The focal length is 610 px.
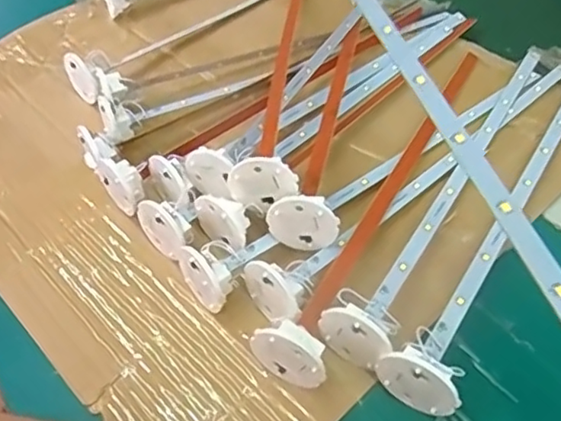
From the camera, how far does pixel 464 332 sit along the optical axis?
312 millimetres

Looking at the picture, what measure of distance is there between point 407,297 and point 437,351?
40 mm

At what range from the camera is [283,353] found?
0.919 ft

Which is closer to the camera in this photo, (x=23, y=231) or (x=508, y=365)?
(x=508, y=365)

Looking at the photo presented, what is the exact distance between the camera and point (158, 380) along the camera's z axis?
30.9 centimetres

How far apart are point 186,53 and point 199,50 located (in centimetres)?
1.1

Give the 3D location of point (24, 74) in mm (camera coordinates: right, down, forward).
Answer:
(-210, -112, 495)

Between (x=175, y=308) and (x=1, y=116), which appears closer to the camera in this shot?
(x=175, y=308)

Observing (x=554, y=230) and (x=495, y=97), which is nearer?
(x=554, y=230)

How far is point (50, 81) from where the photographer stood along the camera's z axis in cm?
49.0

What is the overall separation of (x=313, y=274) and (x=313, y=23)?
259 mm

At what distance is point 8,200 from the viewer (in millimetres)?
404

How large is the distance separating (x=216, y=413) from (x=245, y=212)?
11.4 centimetres

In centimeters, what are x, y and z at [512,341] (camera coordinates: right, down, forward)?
(11.7, 6.6, 30.6)

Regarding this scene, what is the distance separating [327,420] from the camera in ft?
0.939

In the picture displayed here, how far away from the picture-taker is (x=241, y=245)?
13.22 inches

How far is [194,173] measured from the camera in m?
0.355

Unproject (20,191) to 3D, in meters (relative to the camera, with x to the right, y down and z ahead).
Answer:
(-0.176, -0.013, 0.408)

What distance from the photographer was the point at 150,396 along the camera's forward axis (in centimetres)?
30.3

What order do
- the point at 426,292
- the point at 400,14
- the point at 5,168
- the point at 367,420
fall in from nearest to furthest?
the point at 367,420 < the point at 426,292 < the point at 5,168 < the point at 400,14

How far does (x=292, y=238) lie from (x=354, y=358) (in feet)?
0.242

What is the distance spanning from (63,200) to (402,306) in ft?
0.759

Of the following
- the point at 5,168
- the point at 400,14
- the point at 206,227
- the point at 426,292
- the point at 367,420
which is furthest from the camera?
the point at 400,14
